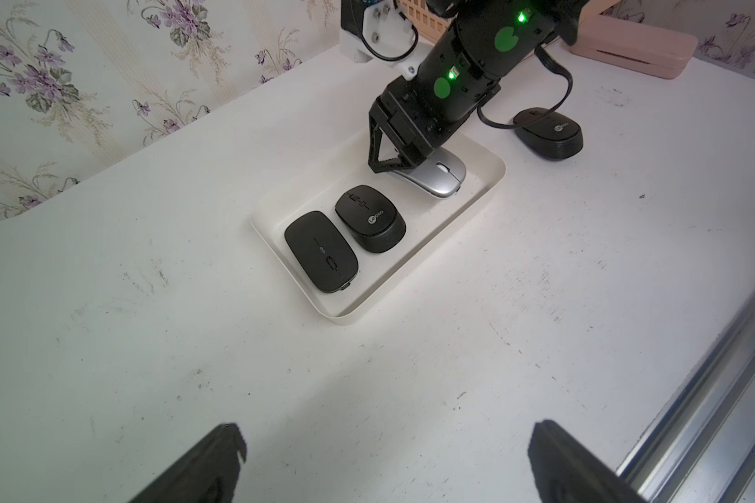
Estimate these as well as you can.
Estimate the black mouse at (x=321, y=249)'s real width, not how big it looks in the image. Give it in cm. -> 5.7 centimeters
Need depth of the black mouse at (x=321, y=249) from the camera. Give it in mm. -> 344 millimeters
